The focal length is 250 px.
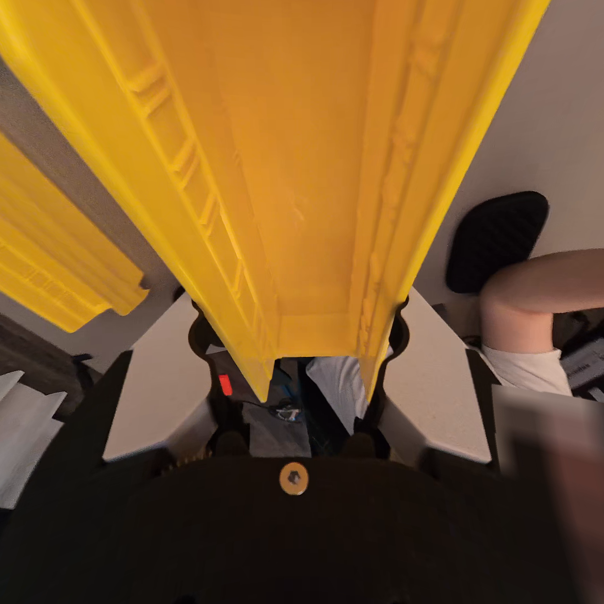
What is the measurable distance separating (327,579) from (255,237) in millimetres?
179

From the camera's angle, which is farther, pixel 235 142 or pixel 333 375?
pixel 333 375

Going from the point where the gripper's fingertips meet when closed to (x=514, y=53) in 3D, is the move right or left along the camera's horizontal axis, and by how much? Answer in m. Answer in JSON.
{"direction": "right", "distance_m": 0.039}

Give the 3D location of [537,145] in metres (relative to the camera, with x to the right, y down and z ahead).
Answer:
(0.306, -0.204, 0.329)

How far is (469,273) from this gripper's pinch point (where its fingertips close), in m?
0.429

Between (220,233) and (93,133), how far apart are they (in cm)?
6.8

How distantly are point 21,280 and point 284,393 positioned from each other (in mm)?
2193

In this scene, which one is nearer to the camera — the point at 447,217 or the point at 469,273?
the point at 447,217

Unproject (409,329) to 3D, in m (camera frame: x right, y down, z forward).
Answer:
(0.040, 0.010, 0.094)

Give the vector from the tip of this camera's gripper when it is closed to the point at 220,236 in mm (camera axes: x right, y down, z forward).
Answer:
(-41, -19, -25)

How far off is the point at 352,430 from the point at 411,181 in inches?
26.35

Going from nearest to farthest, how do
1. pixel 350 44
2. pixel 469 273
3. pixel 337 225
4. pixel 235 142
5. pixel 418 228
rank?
pixel 418 228
pixel 350 44
pixel 235 142
pixel 337 225
pixel 469 273

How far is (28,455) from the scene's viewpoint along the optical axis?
6.652 feet

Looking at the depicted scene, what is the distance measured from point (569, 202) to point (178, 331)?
1.844 feet

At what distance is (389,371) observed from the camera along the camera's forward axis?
7.7cm

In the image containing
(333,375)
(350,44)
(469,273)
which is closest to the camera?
(350,44)

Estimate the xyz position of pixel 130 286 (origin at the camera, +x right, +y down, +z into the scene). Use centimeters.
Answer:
(-26.9, -2.4, 39.7)

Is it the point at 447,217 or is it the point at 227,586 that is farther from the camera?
the point at 447,217

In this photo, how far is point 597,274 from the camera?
31.1 centimetres

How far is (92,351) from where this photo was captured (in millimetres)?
583

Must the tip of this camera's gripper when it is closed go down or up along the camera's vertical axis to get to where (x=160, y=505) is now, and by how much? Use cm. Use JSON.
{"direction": "down", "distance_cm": 5.2}

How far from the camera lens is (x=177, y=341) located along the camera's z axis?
3.52 inches

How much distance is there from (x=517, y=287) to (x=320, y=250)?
0.374 metres

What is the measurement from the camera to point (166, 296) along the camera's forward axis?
48.1cm

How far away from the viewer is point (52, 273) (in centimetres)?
37.8

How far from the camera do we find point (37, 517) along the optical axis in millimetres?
49

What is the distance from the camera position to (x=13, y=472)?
1785 millimetres
